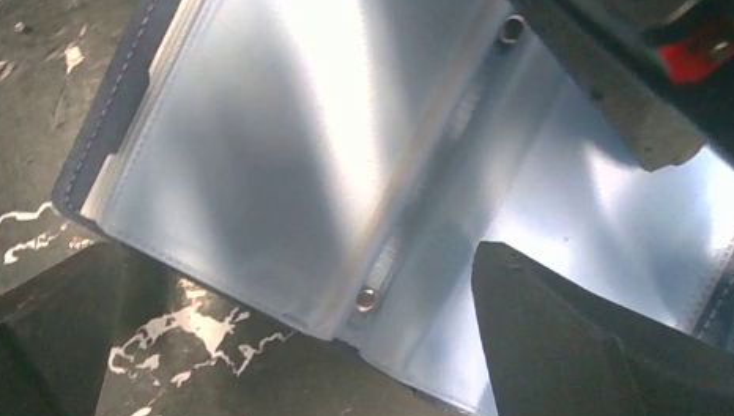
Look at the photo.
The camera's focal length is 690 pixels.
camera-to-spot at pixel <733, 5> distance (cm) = 5.9
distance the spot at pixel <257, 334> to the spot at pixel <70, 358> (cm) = 6.3
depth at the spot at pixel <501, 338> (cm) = 13.2
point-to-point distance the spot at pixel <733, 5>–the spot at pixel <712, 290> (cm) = 14.0
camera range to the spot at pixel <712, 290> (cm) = 18.2
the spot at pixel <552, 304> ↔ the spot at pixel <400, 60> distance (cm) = 7.8
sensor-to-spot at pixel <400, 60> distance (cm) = 16.3
